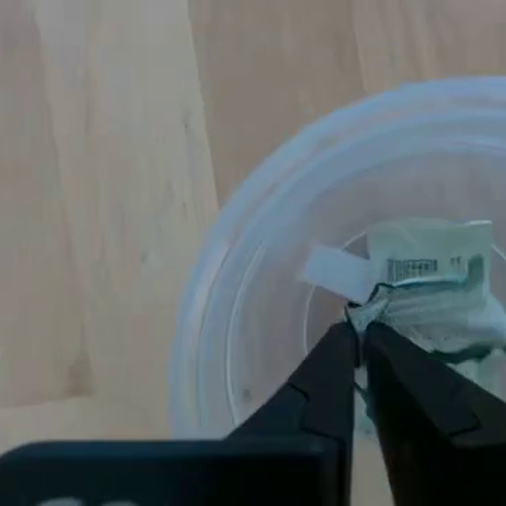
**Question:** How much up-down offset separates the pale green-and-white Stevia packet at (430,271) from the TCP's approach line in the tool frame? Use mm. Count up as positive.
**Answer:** 14

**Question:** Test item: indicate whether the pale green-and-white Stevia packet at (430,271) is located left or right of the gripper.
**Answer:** right

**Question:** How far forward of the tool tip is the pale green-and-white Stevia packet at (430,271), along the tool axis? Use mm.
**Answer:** 8

